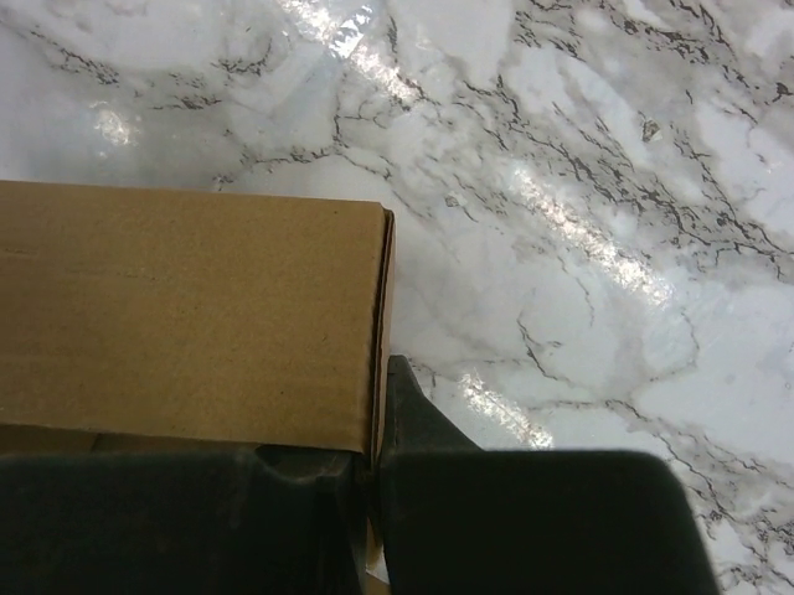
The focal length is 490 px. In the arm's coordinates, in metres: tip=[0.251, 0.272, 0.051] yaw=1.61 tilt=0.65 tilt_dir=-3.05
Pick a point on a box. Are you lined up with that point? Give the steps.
Box: at (171, 316)
Going straight down, the gripper lands at: (387, 330)
Offset right in the picture ≈ -0.033 m
Offset up in the picture ≈ 0.030 m
Picture right, in the arm's axes = (cos(yaw), sin(yaw)) = (cos(1.61), sin(1.61)) = (-0.039, 0.999)
Picture up, in the arm's axes = (-sin(yaw), cos(yaw)) = (-0.999, -0.039)
Move = offset right × picture right + offset up × picture up = -0.033 × (-0.039, 0.999) + 0.030 × (-0.999, -0.039) = (-0.029, -0.034) m
Target = tip + move = (0.251, 0.272) + (-0.029, -0.034) = (0.222, 0.238) m
Length of the move = √((-0.029)² + (-0.034)²) = 0.045 m
Lined up (within 0.02 m)? 0.045 ≥ 0.02, so no
